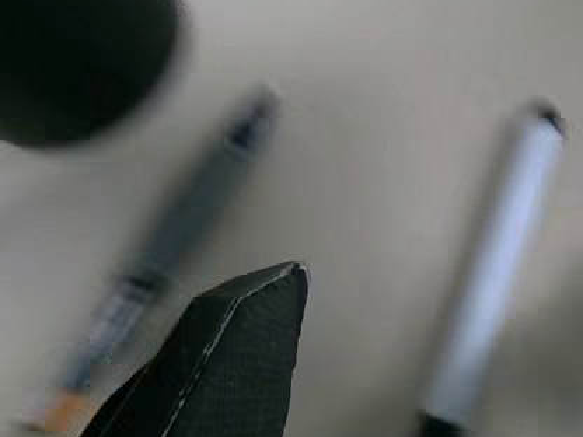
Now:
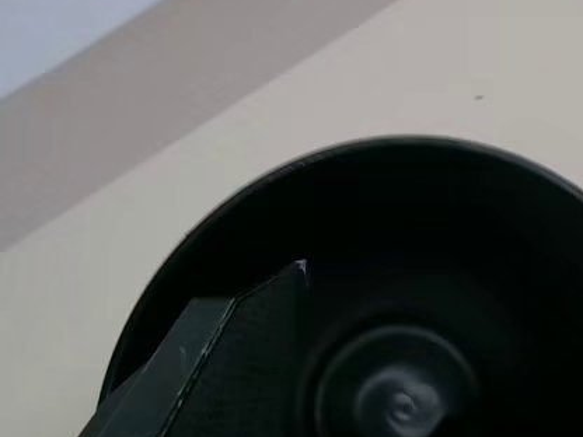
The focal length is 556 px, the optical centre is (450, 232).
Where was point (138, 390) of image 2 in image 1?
on the gripper
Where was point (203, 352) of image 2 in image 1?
on the gripper
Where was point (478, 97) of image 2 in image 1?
out of view
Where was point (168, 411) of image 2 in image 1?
on the gripper
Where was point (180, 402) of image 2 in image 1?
on the gripper
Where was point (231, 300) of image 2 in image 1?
on the gripper
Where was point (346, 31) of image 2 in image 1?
out of view
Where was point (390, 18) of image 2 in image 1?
out of view
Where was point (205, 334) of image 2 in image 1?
on the gripper
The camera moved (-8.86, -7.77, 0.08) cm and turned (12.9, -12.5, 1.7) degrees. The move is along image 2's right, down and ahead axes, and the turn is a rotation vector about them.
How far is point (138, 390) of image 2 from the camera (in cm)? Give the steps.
Same point in image 1: it moves with the camera, so can't triangulate
Depth ≈ 6.2 cm
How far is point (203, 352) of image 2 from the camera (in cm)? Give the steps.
Same point in image 1: it moves with the camera, so can't triangulate
Depth ≈ 6.6 cm
